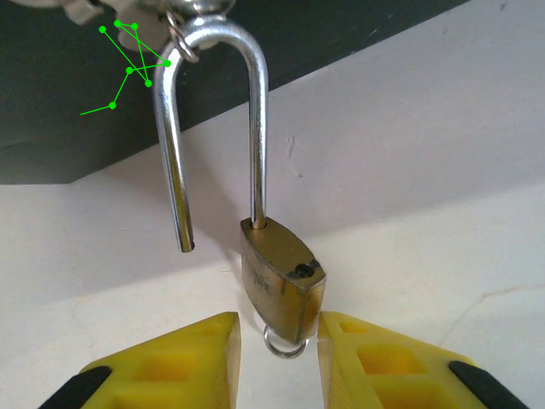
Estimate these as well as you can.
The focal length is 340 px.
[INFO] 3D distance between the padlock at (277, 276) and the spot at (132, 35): 6 centimetres
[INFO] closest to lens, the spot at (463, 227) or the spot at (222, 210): the spot at (463, 227)
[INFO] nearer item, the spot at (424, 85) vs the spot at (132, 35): the spot at (132, 35)
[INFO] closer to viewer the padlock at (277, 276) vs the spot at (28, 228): the padlock at (277, 276)
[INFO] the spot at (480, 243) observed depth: 9 centimetres
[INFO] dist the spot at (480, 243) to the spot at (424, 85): 5 centimetres
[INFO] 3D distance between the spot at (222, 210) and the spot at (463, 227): 8 centimetres
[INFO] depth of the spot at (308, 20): 8 centimetres
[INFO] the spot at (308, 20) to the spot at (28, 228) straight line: 17 centimetres
